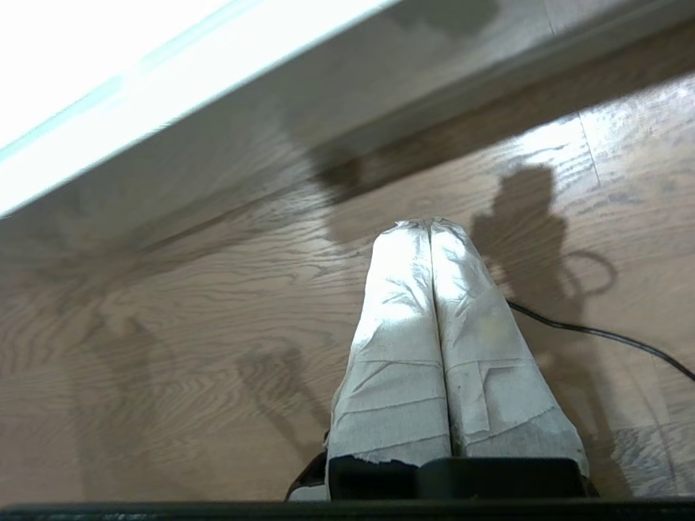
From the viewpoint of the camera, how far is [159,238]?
95.5 cm

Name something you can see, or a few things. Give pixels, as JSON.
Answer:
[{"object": "cable", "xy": [685, 370]}]

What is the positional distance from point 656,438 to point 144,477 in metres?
1.13

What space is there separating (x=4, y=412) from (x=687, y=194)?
65.04 inches

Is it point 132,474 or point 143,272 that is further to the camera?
point 132,474

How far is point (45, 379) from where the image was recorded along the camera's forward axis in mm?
1229

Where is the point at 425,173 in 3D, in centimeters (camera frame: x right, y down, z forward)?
(12.3, -13.7, 72.1)

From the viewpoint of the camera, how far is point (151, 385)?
1.09 metres

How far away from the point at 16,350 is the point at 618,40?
57.40 inches

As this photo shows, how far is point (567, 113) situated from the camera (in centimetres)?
62.0

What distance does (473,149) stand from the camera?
0.68 m

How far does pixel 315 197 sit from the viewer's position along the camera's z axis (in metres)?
0.81

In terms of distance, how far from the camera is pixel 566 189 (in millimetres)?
645

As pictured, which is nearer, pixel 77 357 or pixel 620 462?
pixel 620 462

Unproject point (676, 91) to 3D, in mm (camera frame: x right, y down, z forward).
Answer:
(426, -220, 562)

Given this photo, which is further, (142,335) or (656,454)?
(142,335)

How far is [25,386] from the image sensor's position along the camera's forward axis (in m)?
1.26

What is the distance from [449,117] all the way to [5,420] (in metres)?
1.43
